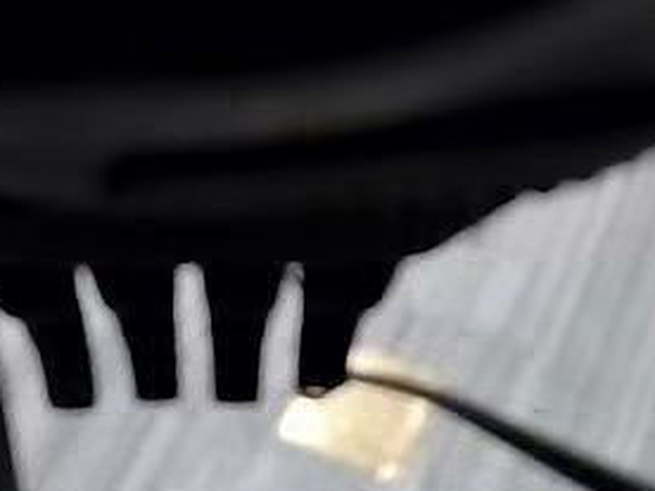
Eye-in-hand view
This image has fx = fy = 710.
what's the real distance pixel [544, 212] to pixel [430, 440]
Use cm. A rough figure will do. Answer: Close to 32 cm.
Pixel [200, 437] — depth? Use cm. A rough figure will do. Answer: Pixel [200, 437] sits about 76 cm away.
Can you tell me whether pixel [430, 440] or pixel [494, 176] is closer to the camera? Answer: Pixel [494, 176] is nearer.
